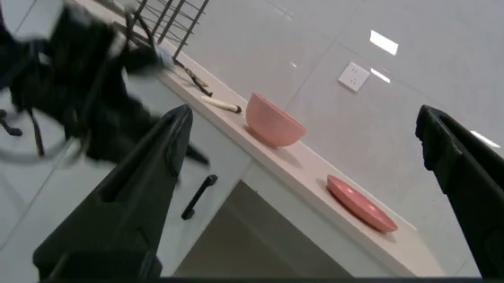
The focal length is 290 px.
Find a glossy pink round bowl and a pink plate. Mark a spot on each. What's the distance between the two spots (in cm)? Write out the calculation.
Glossy pink round bowl: pixel (276, 128), depth ≈ 57.1 cm
Pink plate: pixel (340, 192), depth ≈ 55.7 cm
Difference across the image ≈ 17.1 cm
Depth difference = 57.1 − 55.7 = 1.4 cm
Distance = √(difference across the image² + depth difference²) = √(17.1² + 1.4²) = 17.2 cm
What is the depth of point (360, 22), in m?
1.10
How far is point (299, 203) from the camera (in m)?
0.49
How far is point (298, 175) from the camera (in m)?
0.53
